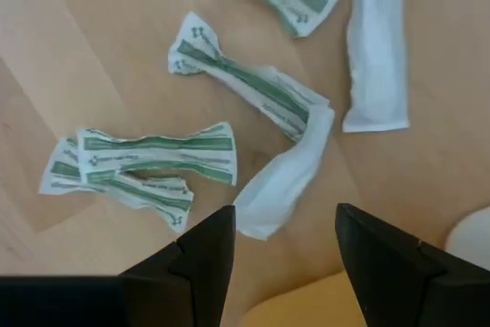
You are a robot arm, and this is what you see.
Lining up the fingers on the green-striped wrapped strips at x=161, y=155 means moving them 0.062 m left and 0.005 m up.
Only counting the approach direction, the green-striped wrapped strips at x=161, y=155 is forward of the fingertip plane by 0.053 m.
